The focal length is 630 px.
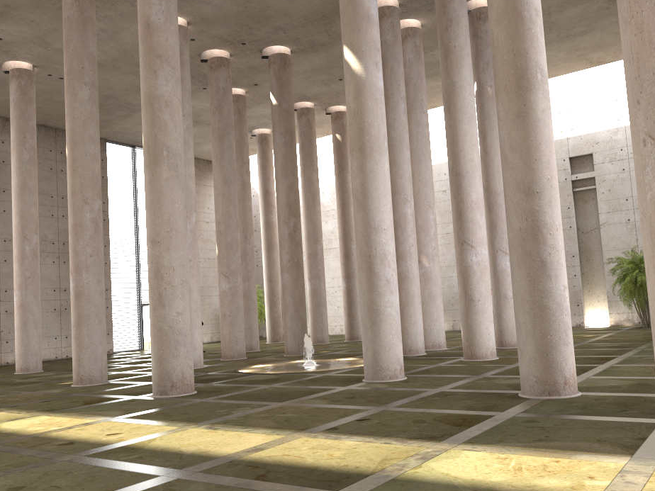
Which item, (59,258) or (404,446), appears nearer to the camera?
(404,446)

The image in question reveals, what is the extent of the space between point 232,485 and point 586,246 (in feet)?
80.9

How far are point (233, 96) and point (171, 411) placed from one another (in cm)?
1766

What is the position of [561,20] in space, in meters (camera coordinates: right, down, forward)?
(7.77, -7.47, 20.88)

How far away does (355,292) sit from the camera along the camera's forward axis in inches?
1086

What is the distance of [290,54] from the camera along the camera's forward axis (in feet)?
72.3

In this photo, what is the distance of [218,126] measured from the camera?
21.4 m

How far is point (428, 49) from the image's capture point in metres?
22.6

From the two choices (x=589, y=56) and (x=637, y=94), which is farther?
(x=589, y=56)

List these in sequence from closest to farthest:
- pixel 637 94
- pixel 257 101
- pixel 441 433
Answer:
pixel 637 94 < pixel 441 433 < pixel 257 101

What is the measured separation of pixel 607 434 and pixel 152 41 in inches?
422

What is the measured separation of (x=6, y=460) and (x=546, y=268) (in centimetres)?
737

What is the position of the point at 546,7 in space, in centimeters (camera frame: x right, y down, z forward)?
(690, -751, 1989)

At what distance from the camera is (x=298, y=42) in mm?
21355

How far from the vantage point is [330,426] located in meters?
7.88

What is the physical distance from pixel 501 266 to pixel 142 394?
10786mm

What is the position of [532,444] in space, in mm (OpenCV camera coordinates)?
(2033, 1980, 6197)

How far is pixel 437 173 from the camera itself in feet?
102

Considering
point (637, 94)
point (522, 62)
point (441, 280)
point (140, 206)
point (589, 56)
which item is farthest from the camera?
point (140, 206)

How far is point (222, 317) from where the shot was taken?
68.3 feet

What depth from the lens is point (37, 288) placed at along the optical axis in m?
21.1

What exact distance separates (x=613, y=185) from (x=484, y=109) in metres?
10.4

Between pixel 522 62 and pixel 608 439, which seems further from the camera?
pixel 522 62
